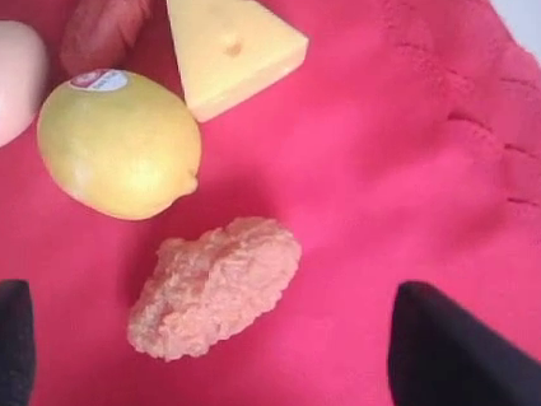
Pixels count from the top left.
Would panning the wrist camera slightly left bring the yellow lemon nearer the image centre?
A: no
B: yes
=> B
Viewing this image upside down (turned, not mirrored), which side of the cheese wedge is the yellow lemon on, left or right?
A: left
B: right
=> B
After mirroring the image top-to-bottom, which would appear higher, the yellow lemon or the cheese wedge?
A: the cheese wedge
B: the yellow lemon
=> B
